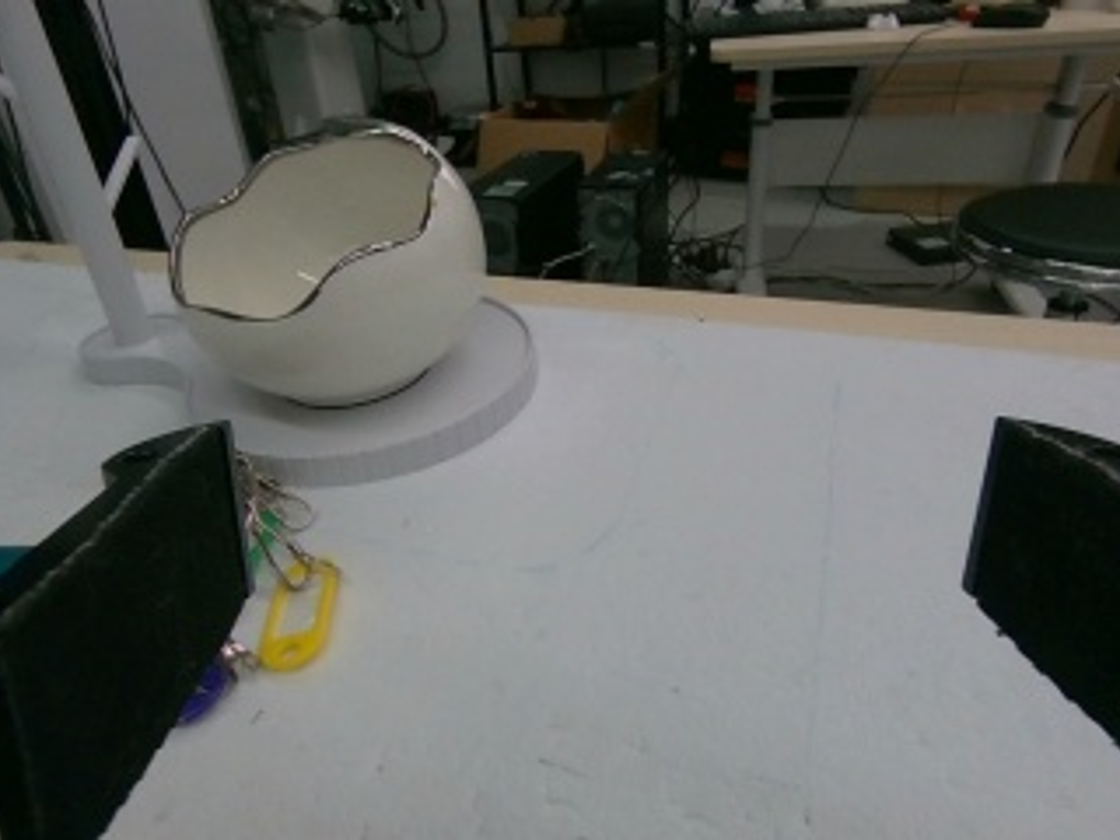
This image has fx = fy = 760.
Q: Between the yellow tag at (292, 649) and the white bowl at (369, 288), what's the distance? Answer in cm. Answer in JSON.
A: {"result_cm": 13.0}
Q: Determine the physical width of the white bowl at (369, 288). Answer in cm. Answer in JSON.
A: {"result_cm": 12.1}
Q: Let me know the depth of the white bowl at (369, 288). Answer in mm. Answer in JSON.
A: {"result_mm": 283}
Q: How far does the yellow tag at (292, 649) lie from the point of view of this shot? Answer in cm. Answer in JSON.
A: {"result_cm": 23.6}
